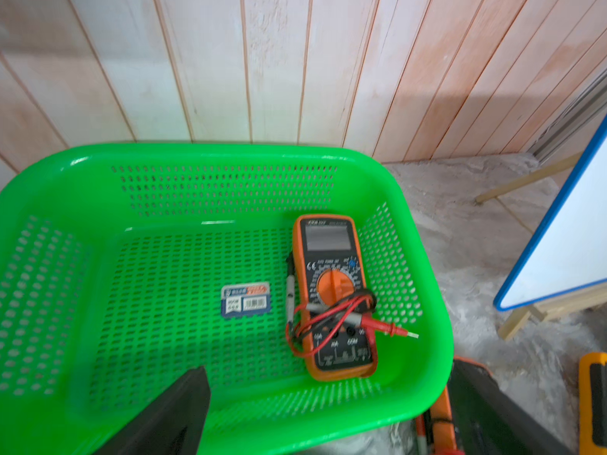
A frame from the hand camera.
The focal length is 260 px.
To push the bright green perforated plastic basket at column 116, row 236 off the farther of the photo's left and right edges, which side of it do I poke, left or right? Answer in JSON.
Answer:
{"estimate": "left"}
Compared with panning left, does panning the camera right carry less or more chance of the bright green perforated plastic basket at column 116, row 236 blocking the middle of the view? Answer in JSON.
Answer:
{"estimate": "less"}
